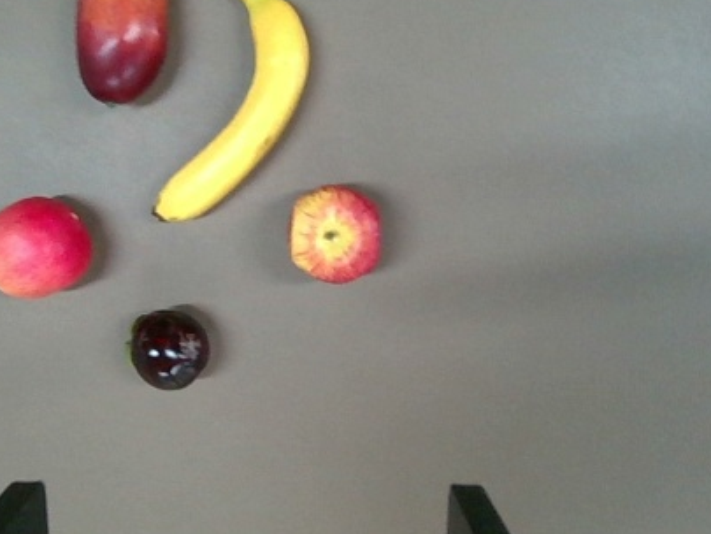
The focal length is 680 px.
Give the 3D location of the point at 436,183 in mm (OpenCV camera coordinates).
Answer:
(60, -64, 527)

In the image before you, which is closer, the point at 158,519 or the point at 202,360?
the point at 202,360

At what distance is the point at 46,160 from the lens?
51.8cm

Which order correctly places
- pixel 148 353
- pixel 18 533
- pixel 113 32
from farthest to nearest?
pixel 148 353, pixel 113 32, pixel 18 533

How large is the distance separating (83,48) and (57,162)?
0.339 feet

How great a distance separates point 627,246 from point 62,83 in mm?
453

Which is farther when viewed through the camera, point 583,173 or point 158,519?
point 158,519

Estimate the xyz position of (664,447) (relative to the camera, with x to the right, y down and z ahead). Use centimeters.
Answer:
(24.3, 14.2, 56.2)

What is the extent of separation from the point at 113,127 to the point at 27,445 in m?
0.28

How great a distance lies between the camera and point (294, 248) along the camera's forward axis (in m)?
0.48

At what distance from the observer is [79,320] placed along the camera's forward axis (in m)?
0.54

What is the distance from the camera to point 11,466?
0.56 meters

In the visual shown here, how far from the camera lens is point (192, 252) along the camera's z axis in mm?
532

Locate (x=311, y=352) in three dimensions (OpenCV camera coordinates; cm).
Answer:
(-3.6, 6.8, 54.6)

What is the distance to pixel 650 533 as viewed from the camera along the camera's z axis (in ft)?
1.88

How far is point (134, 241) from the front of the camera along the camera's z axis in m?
0.53

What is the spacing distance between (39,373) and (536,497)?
42.1 centimetres

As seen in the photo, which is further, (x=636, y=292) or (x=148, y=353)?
(x=636, y=292)

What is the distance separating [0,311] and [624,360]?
1.647 ft

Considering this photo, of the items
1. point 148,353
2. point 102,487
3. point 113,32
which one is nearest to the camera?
point 113,32

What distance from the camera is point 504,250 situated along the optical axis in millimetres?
535

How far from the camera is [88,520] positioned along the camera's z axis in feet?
1.86

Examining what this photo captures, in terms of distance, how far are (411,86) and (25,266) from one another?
0.31 m
